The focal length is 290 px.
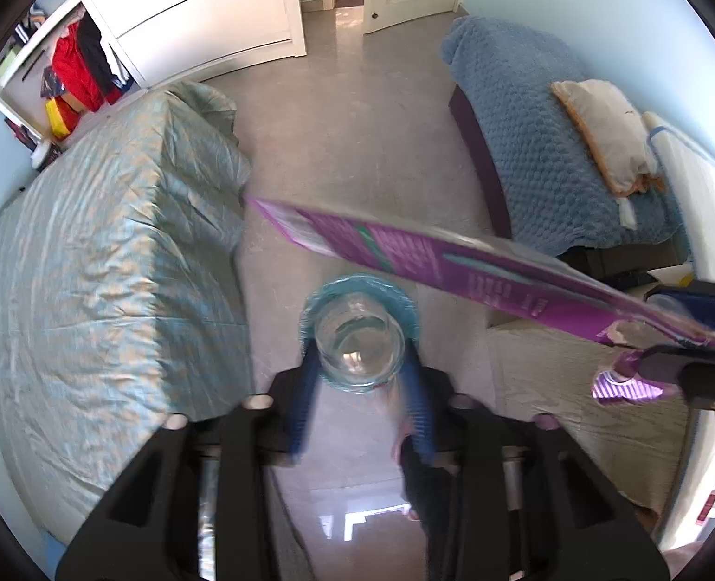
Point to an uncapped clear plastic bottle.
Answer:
(358, 347)

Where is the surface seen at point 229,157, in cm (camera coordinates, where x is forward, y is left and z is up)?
(65.4, 34.4, 35.2)

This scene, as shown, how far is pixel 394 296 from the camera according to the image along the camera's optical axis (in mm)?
543

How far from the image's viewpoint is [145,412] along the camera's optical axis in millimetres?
335

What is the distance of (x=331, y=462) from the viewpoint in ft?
2.345

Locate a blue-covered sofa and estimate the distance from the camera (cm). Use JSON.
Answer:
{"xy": [545, 145], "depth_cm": 44.0}

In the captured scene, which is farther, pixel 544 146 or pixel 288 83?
pixel 288 83

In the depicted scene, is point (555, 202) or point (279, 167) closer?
point (555, 202)

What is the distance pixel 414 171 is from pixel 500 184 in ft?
0.919

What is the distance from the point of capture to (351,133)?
856mm

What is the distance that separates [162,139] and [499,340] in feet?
2.972

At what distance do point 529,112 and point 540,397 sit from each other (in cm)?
61.8

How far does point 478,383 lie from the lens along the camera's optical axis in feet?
2.425

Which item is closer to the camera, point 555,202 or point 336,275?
point 555,202

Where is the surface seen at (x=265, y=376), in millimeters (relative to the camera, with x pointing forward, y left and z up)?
(735, 253, -236)

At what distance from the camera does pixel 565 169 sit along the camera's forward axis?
0.413 m

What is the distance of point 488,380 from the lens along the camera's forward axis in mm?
739

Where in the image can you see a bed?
(110, 270)

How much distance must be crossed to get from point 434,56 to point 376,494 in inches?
66.81

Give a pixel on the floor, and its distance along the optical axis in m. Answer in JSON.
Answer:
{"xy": [360, 168], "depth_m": 0.835}

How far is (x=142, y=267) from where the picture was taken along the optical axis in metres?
0.371
